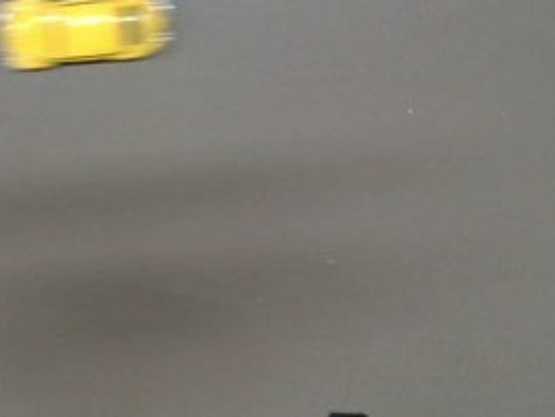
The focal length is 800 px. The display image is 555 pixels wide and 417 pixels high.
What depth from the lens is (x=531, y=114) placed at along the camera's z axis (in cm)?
59.1

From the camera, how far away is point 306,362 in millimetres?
623

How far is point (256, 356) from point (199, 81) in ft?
0.692

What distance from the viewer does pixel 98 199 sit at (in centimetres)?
56.7

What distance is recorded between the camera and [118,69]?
0.543 metres

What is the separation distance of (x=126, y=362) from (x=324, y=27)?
11.22 inches

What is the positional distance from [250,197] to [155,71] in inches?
4.46

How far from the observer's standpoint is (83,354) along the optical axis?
23.56 inches

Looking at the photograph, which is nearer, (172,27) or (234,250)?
(172,27)

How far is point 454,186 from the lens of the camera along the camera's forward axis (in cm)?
59.9

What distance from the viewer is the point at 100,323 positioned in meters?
0.593

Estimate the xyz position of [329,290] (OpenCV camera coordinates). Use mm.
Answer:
(36, 58, 609)

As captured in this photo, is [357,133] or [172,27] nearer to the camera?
[172,27]

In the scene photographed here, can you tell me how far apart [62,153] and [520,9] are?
1.091ft

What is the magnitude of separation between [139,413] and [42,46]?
287mm

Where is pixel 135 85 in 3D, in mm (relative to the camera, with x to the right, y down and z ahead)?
(-99, -86, 547)

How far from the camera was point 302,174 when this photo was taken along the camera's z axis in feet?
1.908

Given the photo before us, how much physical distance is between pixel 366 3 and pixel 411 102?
7.7 cm

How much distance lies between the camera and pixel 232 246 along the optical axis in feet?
1.935

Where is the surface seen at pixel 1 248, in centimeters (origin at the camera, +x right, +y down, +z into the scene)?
(-20.1, 3.0, 56.7)
